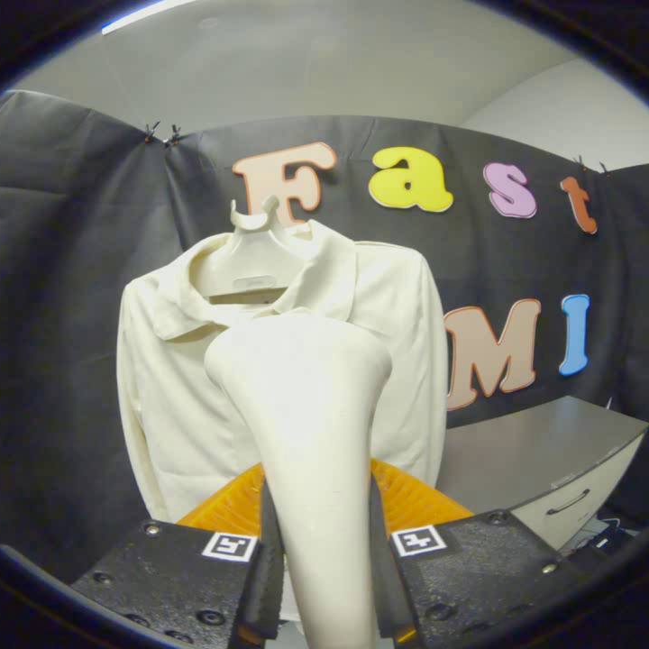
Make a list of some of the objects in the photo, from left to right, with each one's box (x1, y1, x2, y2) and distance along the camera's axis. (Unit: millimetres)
cream shirt: [116, 220, 449, 522], 299 mm
white clothes hanger: [189, 196, 309, 298], 311 mm
orange letter: [233, 142, 336, 225], 660 mm
yellow letter: [368, 147, 452, 212], 677 mm
orange letter: [444, 299, 541, 410], 714 mm
purple letter: [483, 162, 537, 218], 683 mm
blue letter: [559, 295, 590, 376], 744 mm

